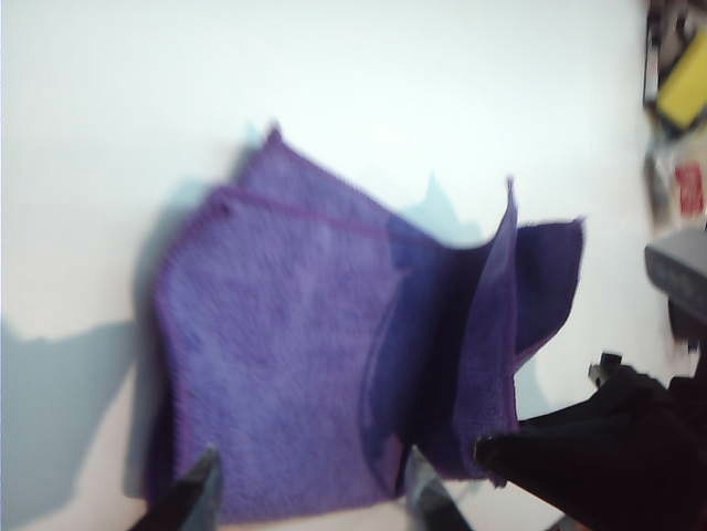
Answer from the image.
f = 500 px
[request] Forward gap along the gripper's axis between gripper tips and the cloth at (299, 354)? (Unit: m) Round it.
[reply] About 0.11 metres.
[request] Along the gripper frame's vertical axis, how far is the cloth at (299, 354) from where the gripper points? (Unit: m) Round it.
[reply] Down: 0.06 metres.
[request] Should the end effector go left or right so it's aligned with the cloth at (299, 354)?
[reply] Left.
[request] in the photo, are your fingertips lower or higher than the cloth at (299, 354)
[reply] Lower.
